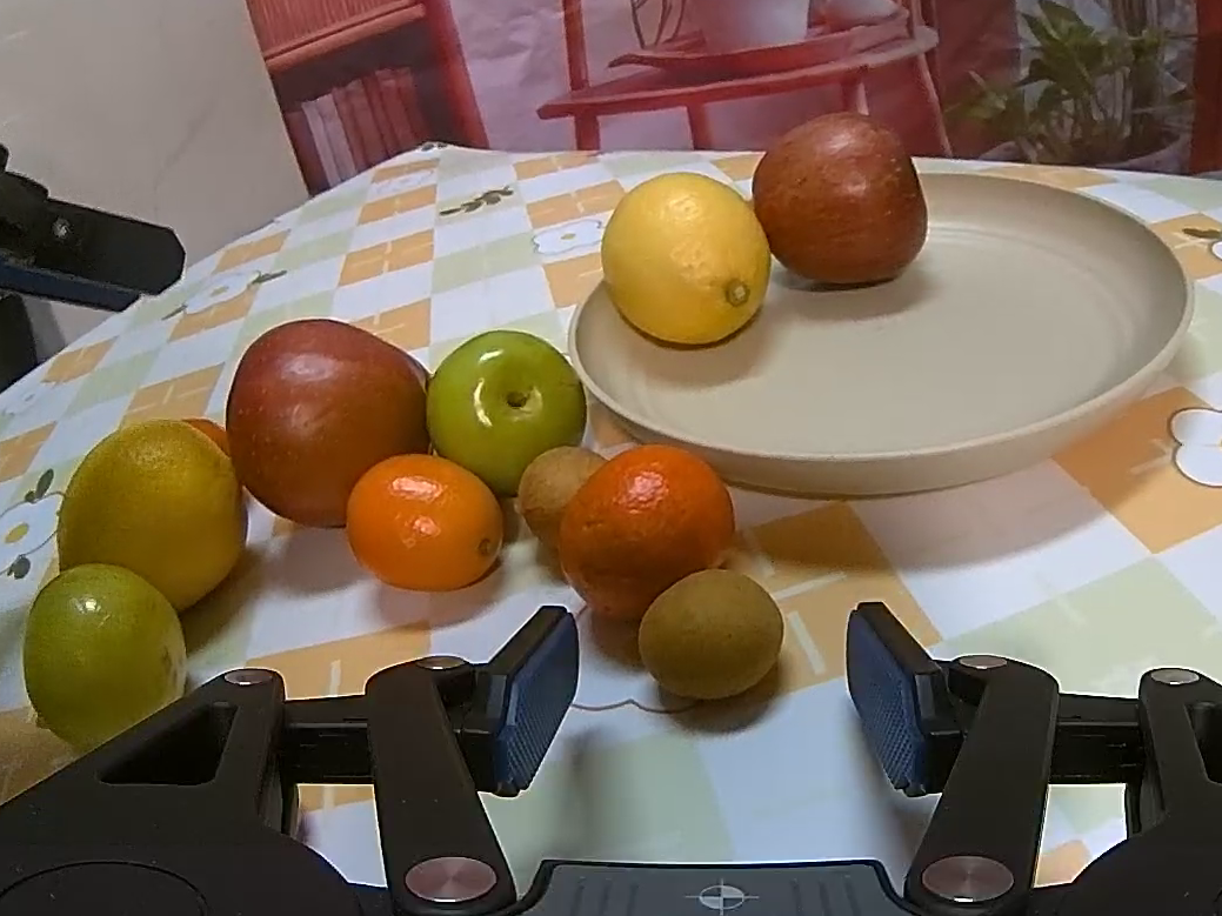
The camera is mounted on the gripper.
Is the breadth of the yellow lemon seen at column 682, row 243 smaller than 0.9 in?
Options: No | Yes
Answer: No
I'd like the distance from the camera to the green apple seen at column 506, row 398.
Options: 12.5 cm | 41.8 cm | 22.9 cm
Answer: 22.9 cm
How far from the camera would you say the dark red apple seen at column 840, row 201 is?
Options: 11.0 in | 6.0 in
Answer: 11.0 in
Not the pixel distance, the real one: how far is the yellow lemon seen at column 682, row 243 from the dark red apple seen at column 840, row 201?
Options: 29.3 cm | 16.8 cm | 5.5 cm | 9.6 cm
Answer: 5.5 cm
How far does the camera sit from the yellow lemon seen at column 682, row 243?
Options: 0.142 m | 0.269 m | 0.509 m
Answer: 0.269 m
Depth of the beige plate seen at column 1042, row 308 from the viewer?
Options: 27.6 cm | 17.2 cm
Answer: 27.6 cm
